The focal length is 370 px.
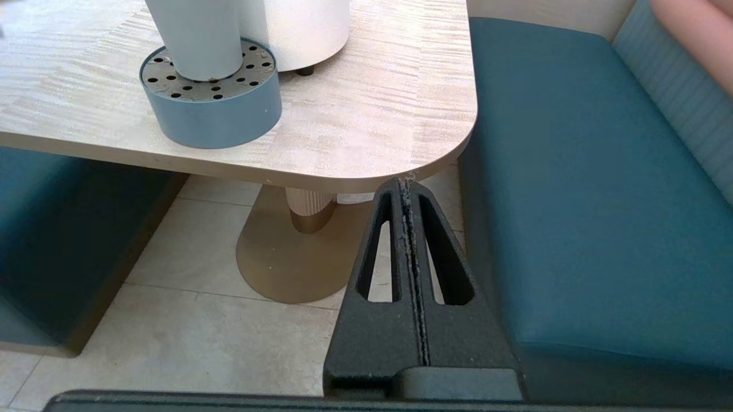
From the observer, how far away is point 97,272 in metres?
0.850

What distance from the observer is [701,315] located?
52.7 centimetres

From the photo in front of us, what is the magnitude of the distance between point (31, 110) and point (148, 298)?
0.732 m

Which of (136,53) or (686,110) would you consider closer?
(136,53)

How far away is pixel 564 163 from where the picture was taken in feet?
2.373

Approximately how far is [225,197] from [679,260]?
1.153 meters

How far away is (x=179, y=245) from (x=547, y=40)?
122.9cm

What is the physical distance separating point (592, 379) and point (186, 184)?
3.989 ft

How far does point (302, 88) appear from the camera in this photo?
1.325 feet

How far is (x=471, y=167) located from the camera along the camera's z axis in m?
0.860

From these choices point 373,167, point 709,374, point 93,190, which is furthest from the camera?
point 93,190

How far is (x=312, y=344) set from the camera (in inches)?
35.91

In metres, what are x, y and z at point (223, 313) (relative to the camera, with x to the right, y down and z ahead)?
(-0.373, 0.273, 0.945)

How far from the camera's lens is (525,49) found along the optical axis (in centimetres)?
103.0

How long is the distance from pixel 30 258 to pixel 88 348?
1.060 feet

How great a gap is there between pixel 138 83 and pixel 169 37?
0.137 meters

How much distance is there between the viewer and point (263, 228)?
1.147 m

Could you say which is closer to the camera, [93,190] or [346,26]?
[346,26]

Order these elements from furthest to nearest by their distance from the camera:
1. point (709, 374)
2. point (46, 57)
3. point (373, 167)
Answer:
point (709, 374)
point (46, 57)
point (373, 167)

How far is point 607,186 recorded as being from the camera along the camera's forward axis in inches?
27.05

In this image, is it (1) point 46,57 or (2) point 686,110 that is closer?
(1) point 46,57

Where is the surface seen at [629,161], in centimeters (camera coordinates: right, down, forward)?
(52.5, -9.3, 73.4)

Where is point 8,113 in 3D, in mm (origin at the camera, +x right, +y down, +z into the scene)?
(-347, -91, 352)
